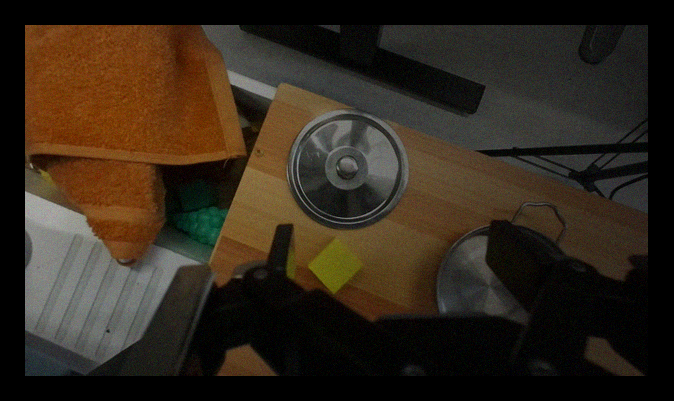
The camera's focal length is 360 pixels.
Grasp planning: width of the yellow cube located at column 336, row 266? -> About 1.3 inches
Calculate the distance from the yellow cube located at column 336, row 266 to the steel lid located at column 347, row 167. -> About 3.4 inches
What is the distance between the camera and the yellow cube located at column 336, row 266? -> About 11.4 inches
